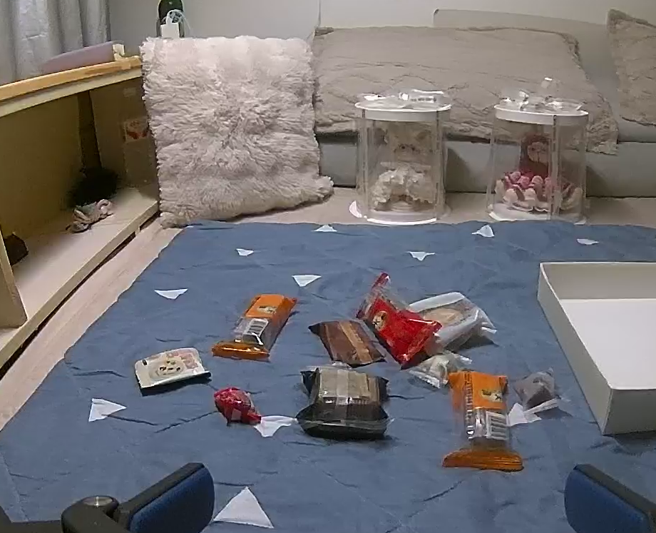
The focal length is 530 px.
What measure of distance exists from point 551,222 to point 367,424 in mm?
595

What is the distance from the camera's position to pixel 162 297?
2.195ft

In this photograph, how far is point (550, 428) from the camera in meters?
0.42

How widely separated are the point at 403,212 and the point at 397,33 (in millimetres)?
613

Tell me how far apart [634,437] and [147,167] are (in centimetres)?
108.2

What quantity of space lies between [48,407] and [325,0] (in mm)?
1300

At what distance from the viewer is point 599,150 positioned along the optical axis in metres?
1.09

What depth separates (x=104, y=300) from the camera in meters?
0.69

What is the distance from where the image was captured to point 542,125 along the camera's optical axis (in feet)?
3.04

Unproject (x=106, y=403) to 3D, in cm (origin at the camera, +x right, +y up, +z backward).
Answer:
(-21.0, -12.0, -45.6)

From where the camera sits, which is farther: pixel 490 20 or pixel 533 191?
pixel 490 20

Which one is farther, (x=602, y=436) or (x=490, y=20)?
(x=490, y=20)

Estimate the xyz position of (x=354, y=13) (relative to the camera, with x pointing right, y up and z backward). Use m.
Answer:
(0.055, 0.718, -1.384)

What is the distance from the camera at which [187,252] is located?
2.654ft

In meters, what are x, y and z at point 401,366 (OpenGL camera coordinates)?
(0.076, -0.103, -0.540)

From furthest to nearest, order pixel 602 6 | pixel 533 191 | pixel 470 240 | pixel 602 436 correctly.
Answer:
1. pixel 602 6
2. pixel 533 191
3. pixel 470 240
4. pixel 602 436

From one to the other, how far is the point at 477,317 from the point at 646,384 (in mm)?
200

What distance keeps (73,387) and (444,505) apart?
14.51 inches

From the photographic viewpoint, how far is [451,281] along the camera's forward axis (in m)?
0.70

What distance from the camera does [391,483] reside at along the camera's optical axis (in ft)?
1.23

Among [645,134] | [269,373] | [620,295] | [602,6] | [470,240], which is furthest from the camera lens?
[602,6]

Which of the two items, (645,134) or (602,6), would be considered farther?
(602,6)

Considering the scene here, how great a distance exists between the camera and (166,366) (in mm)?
509
